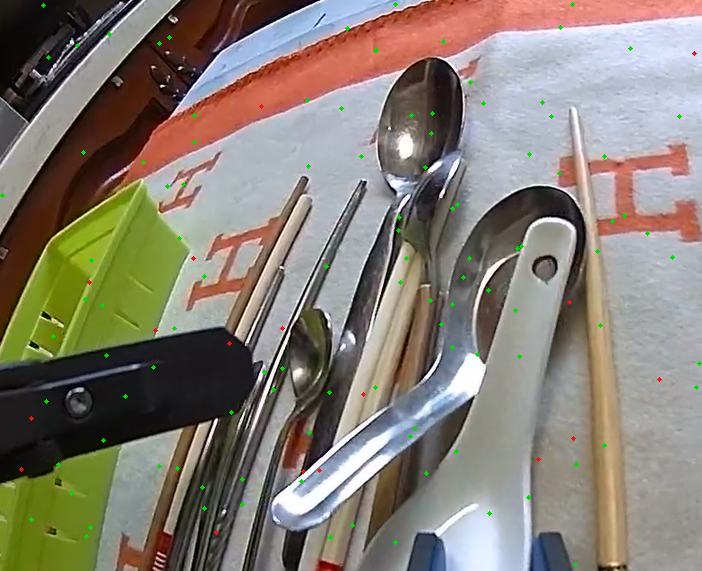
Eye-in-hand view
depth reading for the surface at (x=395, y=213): 203mm
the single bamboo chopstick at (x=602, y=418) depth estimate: 119mm
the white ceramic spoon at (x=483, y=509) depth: 116mm
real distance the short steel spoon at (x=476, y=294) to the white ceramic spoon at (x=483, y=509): 65mm
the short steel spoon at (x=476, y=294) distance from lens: 159mm
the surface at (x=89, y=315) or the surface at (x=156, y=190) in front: the surface at (x=89, y=315)
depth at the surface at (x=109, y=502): 219mm
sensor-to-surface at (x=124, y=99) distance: 585mm
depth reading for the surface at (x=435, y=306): 171mm
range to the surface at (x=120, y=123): 584mm
